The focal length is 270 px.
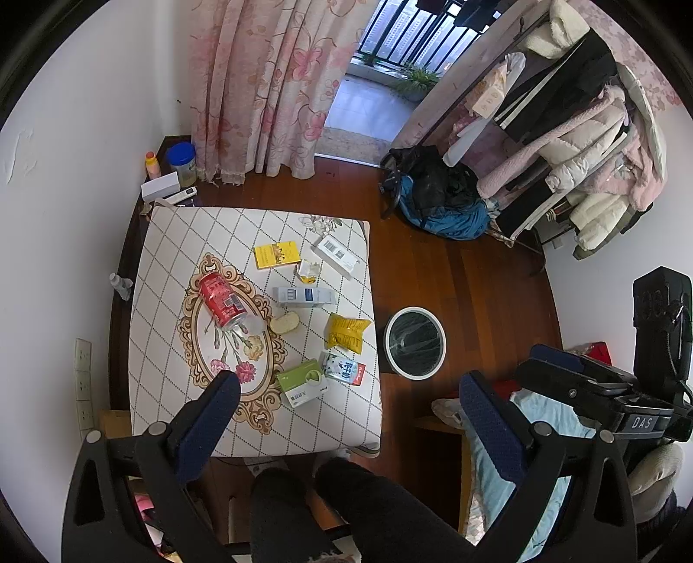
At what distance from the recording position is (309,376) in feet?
1.578

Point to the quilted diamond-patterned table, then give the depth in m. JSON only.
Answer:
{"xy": [173, 243], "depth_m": 0.508}

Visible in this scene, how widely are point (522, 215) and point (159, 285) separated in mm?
1524

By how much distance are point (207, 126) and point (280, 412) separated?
99.4cm

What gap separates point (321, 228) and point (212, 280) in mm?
310

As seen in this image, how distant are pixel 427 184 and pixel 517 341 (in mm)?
1133

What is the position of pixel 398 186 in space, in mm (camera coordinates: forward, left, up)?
(1206, -245, 522)

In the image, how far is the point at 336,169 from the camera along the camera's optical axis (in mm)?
1320

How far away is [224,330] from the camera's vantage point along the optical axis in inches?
19.77

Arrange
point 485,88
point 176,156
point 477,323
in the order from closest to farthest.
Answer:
point 485,88 < point 176,156 < point 477,323

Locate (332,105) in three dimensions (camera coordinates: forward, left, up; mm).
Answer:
(1545, 112, 1335)

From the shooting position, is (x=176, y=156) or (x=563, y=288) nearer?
(x=176, y=156)

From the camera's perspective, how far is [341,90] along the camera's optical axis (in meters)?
1.670

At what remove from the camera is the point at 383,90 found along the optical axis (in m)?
1.896

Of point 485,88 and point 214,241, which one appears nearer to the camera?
point 214,241

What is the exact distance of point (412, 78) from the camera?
1.734m

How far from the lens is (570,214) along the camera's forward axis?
3.468ft

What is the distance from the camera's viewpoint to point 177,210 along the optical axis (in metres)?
0.530
